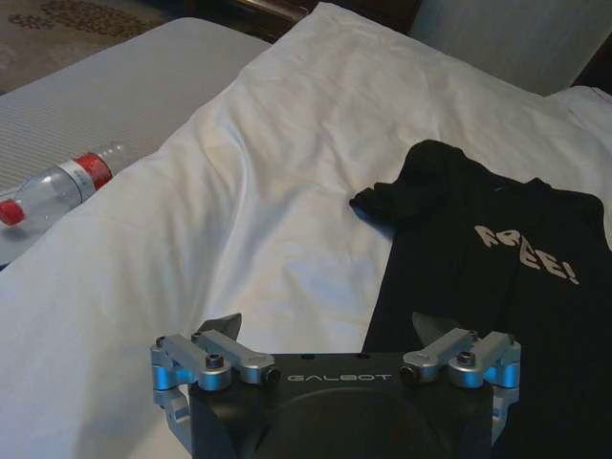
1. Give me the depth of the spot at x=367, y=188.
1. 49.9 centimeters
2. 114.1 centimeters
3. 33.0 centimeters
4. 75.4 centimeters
1.
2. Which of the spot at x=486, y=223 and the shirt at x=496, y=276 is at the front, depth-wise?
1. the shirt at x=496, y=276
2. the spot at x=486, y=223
1.
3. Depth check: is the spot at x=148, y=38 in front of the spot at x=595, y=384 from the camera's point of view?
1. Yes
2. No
2.
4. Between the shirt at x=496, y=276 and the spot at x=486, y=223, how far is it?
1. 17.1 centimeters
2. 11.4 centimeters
2.
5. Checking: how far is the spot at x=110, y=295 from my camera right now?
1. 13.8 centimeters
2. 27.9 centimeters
2.
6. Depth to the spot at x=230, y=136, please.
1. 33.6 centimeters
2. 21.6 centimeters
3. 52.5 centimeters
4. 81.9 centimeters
3.
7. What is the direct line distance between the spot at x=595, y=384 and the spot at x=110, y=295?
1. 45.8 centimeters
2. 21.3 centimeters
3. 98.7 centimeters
1.
